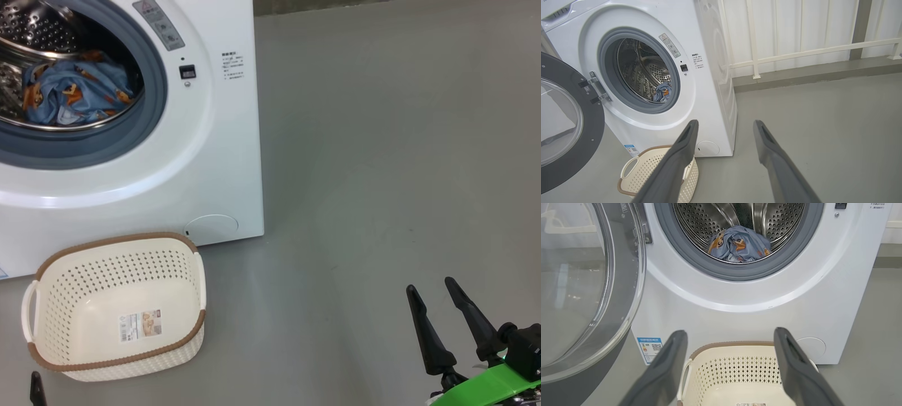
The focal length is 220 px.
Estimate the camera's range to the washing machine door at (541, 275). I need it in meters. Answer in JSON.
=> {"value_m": 0.258}
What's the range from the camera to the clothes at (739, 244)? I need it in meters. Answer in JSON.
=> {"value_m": 0.576}
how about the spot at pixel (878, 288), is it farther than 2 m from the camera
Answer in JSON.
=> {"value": false}
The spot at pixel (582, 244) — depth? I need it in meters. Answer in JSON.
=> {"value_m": 0.306}
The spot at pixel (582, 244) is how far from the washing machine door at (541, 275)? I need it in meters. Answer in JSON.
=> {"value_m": 0.071}
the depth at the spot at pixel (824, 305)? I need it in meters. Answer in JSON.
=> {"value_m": 0.500}
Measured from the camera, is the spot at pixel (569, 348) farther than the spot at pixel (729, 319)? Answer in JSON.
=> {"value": false}
